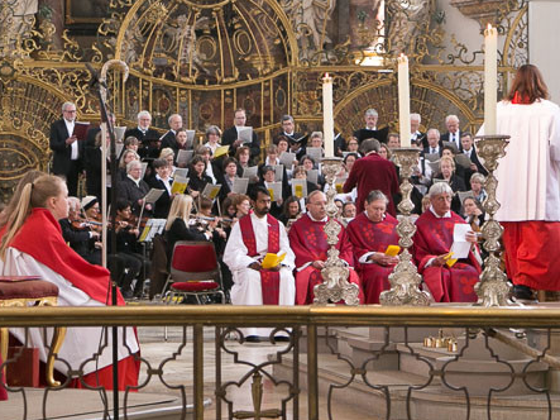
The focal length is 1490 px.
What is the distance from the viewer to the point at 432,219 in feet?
42.3

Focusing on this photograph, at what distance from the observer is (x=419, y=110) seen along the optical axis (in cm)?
2166

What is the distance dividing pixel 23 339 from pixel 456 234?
237 inches

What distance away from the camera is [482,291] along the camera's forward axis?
23.5ft

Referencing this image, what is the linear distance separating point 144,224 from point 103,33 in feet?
20.9

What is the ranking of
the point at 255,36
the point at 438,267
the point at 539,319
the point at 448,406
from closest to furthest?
the point at 539,319
the point at 448,406
the point at 438,267
the point at 255,36

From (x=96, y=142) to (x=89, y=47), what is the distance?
6785 mm

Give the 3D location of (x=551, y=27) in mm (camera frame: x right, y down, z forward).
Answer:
(3739, -2518, 20658)

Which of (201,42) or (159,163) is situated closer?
(159,163)

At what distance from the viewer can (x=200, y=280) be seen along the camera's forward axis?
13.2m

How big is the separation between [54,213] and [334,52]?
14.6 m

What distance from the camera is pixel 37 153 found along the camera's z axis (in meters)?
19.9

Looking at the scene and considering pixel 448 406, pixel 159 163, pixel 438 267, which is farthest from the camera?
pixel 159 163

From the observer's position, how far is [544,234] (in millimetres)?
11440

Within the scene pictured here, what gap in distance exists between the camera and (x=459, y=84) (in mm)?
21493

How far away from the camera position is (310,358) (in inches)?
216

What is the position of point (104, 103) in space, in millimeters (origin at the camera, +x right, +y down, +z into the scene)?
(-994, -604, 8411)

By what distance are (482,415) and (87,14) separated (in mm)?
16701

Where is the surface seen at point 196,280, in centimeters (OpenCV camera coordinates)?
(-74, 62, 1319)

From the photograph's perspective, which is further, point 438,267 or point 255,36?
point 255,36

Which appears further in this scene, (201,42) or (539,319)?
(201,42)

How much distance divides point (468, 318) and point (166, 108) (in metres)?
16.0

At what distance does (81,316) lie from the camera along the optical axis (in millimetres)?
5318
